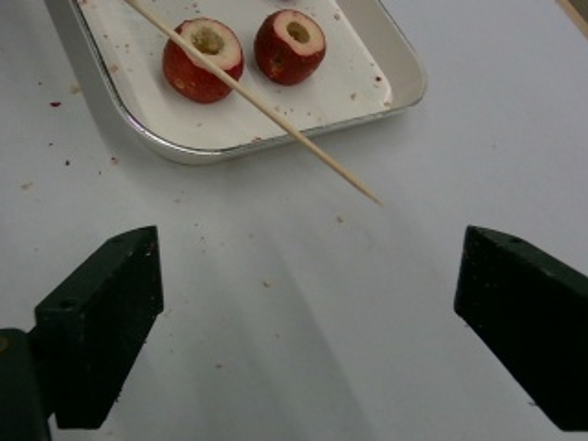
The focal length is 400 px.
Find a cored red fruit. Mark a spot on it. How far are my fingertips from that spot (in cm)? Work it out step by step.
Where the fingertips would meet: at (304, 243), depth ≈ 11.2 cm
Cored red fruit: at (291, 37), depth ≈ 16.6 cm
Ahead = object depth - fingertip depth = 16.6 - 11.2 = 5.4 cm
Right of the fingertips ≈ -0.1 cm
Down from the fingertips ≈ -8.3 cm
Distance = √(ahead² + right² + down²) = √(5.4² + (-0.1)² + (-8.3)²) = 9.9 cm
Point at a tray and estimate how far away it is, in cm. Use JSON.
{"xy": [366, 83], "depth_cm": 20.4}
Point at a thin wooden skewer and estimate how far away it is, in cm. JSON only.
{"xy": [212, 68], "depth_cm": 14.3}
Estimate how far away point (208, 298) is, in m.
0.134
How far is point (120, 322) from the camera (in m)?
0.071
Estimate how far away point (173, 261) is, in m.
0.135
